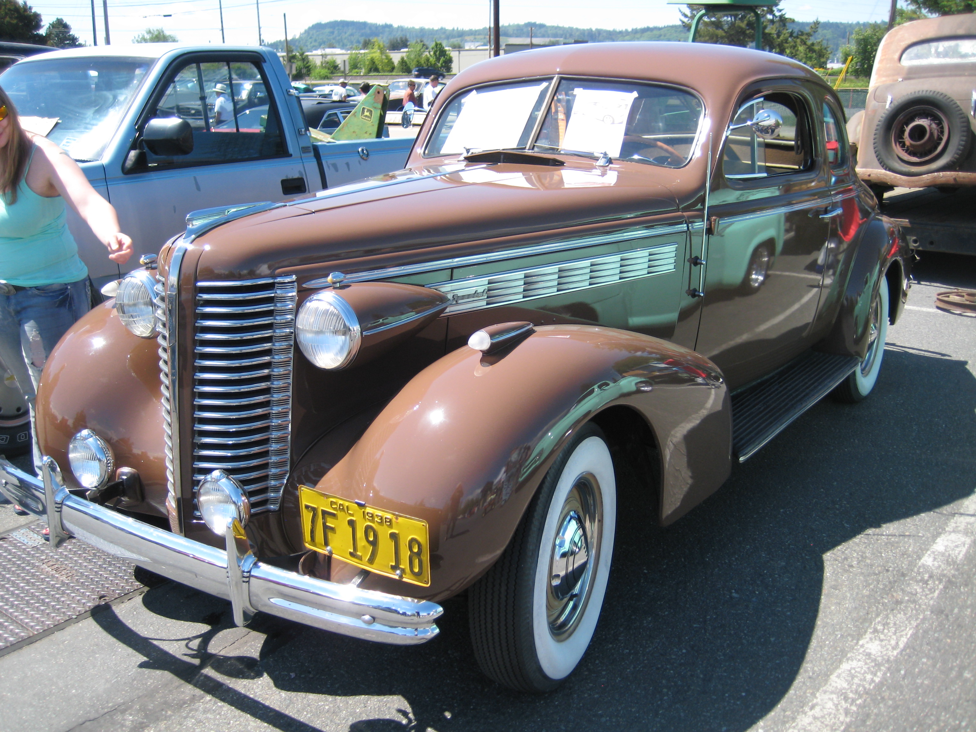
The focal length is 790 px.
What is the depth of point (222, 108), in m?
5.12
